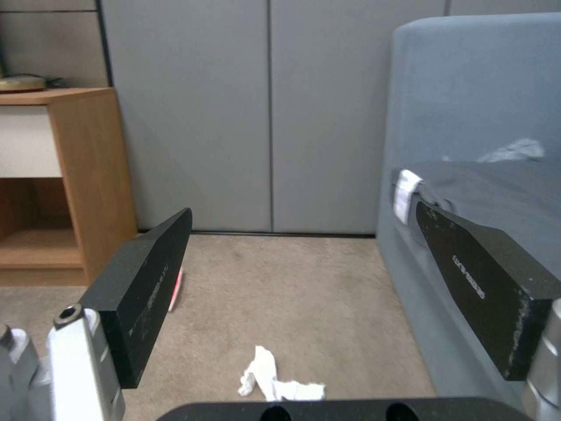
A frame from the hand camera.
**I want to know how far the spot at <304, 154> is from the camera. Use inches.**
I'd estimate 39.6in.

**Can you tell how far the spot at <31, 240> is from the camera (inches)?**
37.5in from the camera.

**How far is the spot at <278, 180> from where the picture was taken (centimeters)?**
I'd say 104.6cm.

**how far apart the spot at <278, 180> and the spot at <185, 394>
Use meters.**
Looks like 0.620m.

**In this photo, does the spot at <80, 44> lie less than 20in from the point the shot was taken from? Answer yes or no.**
No

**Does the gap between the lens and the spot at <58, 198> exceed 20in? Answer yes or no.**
Yes

